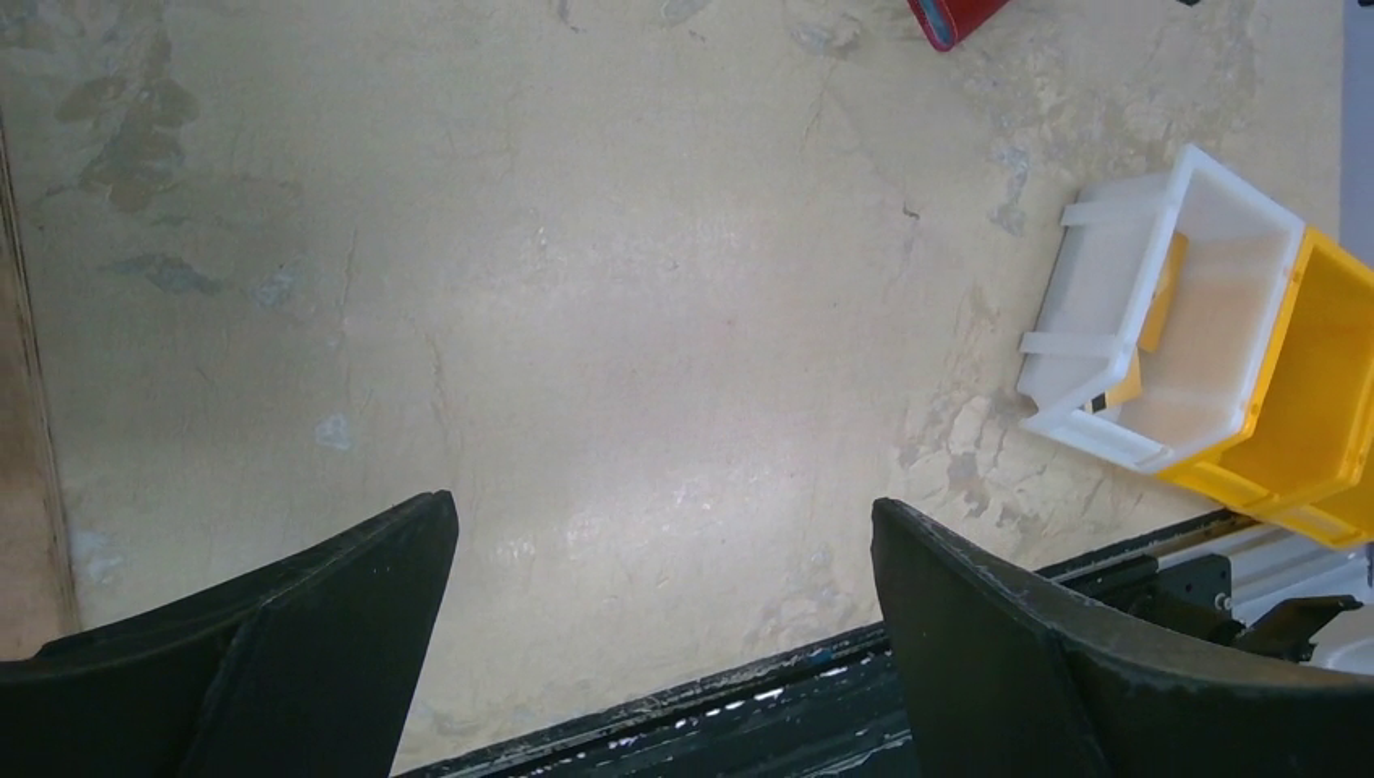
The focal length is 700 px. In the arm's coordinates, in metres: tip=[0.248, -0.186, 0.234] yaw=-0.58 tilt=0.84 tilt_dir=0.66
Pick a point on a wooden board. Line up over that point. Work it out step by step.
Wooden board: pixel (36, 571)
Where the gripper would land: (530, 417)
Gap right in the image ~ -0.200 m
Gap up in the image ~ -0.057 m
Image right, in the arm's axes = (cos(yaw), sin(yaw)) = (cos(-0.58), sin(-0.58)) = (0.836, -0.548)
Image up, in the arm's axes = (-sin(yaw), cos(yaw)) = (0.548, 0.836)
Move = gap right * image right + gap up * image up = -0.200 * (0.836, -0.548) + (-0.057) * (0.548, 0.836) = (-0.198, 0.062) m
Goal = tip + move = (0.248, -0.186) + (-0.198, 0.062) = (0.050, -0.124) m
Distance to move = sqrt((-0.198)**2 + 0.062**2) = 0.207 m
Lined up already (within 0.02 m)? 0.207 >= 0.02, so no
